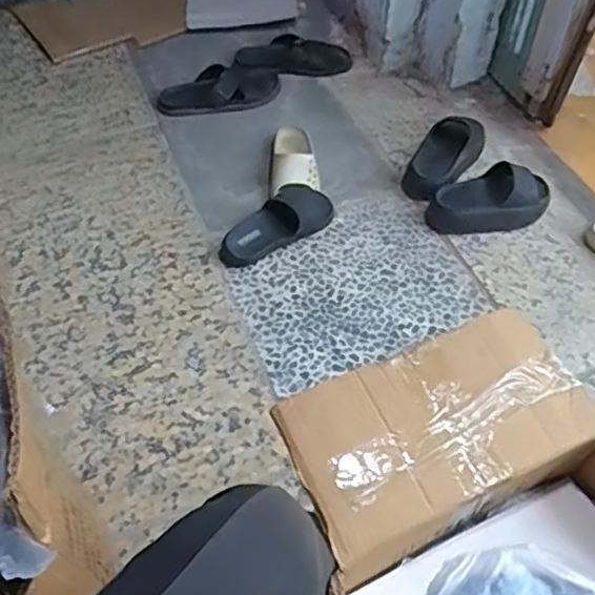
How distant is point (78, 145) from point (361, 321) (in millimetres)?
729

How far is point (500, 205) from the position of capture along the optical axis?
1174mm

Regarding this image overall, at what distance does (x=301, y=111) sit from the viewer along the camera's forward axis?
146.1cm

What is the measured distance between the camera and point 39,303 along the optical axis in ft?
3.687

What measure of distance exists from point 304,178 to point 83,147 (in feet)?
1.605

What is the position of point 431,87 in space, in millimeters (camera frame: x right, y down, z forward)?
(309, -483, 1511)

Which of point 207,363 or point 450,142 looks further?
point 450,142

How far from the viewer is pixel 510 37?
1.385 meters

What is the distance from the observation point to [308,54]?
1543 millimetres

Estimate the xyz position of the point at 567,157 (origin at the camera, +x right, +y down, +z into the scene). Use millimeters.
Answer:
(557, -290, 1357)

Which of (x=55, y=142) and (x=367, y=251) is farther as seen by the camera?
(x=55, y=142)

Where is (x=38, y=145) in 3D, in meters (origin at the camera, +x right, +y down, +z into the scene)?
(-0.546, -0.320, 1.379)

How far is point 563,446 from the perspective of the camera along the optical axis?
24.20 inches

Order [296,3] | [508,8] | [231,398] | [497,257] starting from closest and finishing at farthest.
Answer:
[231,398] < [497,257] < [508,8] < [296,3]

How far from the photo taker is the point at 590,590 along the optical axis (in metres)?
0.320

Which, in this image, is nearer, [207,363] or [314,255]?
[207,363]

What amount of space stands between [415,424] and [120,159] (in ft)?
3.231

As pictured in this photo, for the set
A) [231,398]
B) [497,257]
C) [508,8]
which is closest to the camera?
[231,398]

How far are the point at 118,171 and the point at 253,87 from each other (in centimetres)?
37.4

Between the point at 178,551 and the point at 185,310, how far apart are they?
71.4 cm

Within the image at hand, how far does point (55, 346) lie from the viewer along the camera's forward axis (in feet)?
3.530

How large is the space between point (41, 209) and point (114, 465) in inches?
22.30

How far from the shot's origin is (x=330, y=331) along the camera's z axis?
3.608 ft
